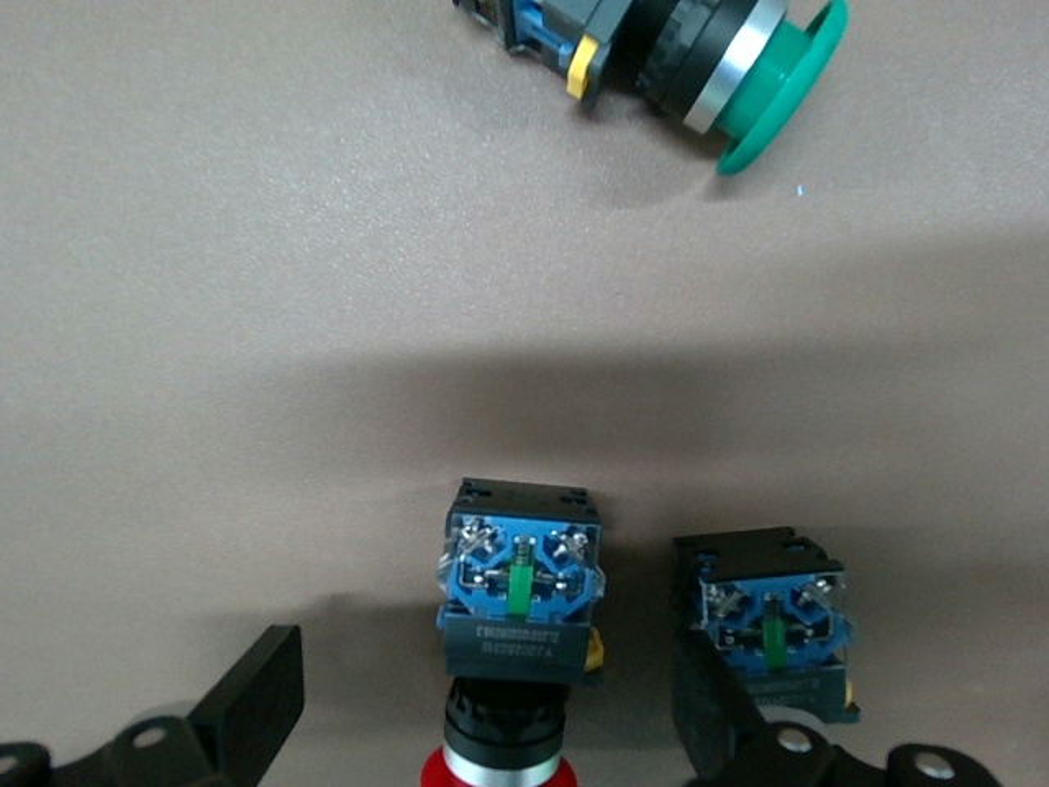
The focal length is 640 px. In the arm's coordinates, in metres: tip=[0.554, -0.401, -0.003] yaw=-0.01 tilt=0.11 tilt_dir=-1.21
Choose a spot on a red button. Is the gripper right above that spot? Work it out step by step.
Red button: pixel (515, 632)
Where the gripper would land: (489, 640)
Gap right in the picture ≈ 0.007 m
Gap up in the picture ≈ 0.014 m
Picture right, in the arm's axes = (cos(yaw), sin(yaw)) = (cos(-0.01), sin(-0.01)) = (1.000, -0.010)
Picture up, in the arm's axes = (-sin(yaw), cos(yaw)) = (0.010, 1.000)
Move = gap right × picture right + gap up × picture up = 0.007 × (1.000, -0.010) + 0.014 × (0.010, 1.000) = (0.007, 0.014) m
Goal = tip + move = (0.554, -0.401) + (0.007, 0.014) = (0.561, -0.387) m
Distance to move = √(0.007² + 0.014²) = 0.016 m
Lined up (within 0.02 m)? 0.016 < 0.02, so yes
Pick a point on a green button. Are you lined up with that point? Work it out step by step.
Green button: pixel (689, 58)
Where the gripper would land: (489, 640)
Gap right in the picture ≈ 0.044 m
Gap up in the picture ≈ 0.133 m
Picture right, in the arm's axes = (cos(yaw), sin(yaw)) = (cos(-0.01), sin(-0.01)) = (1.000, -0.010)
Picture up, in the arm's axes = (-sin(yaw), cos(yaw)) = (0.010, 1.000)
Move = gap right × picture right + gap up × picture up = 0.044 × (1.000, -0.010) + 0.133 × (0.010, 1.000) = (0.045, 0.133) m
Goal = tip + move = (0.554, -0.401) + (0.045, 0.133) = (0.599, -0.268) m
Distance to move = √(0.045² + 0.133²) = 0.140 m
Lined up (within 0.02 m)? 0.140 ≥ 0.02, so no
